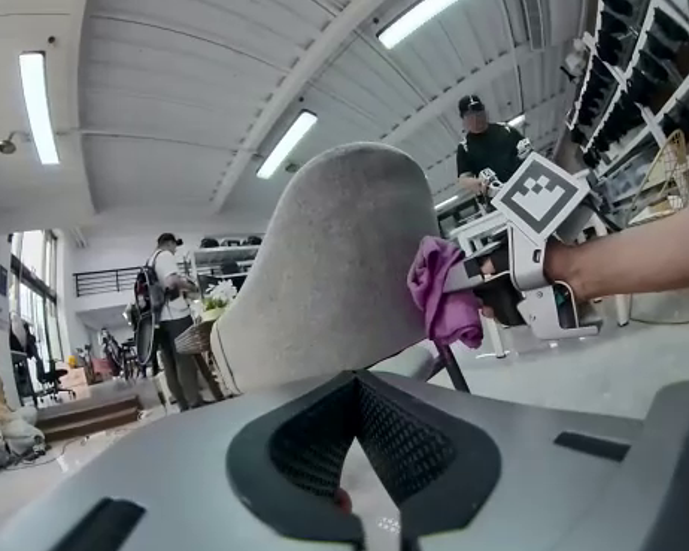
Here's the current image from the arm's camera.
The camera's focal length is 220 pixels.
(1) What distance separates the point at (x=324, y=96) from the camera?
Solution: ~226.0 centimetres
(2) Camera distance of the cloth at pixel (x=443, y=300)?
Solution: ~25.5 centimetres
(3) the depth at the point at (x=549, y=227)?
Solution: ~13.6 centimetres
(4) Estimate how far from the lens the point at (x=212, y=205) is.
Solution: ~358.7 centimetres
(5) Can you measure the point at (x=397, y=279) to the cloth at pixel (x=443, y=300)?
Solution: ~6.1 centimetres
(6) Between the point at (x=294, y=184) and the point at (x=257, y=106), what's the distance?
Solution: ~276.9 centimetres
